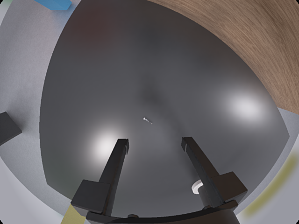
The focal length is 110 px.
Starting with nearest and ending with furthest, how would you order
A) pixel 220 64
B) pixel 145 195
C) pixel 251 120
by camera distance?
pixel 220 64 → pixel 251 120 → pixel 145 195

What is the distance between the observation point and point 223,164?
362mm

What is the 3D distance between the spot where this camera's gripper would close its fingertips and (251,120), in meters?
0.419

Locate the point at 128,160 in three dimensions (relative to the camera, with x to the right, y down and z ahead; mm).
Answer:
(-66, 155, 340)

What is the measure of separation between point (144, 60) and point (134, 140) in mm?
218

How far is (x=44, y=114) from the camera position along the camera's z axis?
0.297 meters

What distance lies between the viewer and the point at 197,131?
0.318 m

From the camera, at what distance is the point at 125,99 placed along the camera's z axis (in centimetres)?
29.1

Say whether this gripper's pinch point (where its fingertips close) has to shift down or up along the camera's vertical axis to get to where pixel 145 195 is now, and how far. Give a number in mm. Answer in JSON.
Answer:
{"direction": "down", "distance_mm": 311}

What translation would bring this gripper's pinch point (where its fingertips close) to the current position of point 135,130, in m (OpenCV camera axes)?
(-0.047, 0.012, 0.172)

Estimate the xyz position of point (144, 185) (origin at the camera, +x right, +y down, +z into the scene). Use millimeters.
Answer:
(-19, 280, 374)

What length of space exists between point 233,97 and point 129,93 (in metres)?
0.317

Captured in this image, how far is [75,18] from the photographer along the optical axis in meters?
0.219

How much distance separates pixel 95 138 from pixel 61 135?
0.148 meters

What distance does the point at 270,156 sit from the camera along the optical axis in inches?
15.19

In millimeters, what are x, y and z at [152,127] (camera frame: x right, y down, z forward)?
(10, 42, 312)

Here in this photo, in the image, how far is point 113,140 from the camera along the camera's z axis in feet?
1.053

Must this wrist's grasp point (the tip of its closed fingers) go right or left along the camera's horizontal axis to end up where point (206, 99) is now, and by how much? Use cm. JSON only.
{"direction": "right", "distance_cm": 15.3}

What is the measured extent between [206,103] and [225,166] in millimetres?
301

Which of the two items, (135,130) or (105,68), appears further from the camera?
(135,130)

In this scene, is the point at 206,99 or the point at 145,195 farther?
the point at 145,195

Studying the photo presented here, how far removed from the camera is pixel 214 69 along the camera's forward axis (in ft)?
0.892

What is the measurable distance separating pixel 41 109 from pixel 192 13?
0.775m

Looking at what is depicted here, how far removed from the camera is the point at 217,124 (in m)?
0.314

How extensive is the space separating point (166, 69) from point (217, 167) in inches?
15.99

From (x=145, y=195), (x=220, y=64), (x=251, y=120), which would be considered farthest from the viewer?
(x=145, y=195)
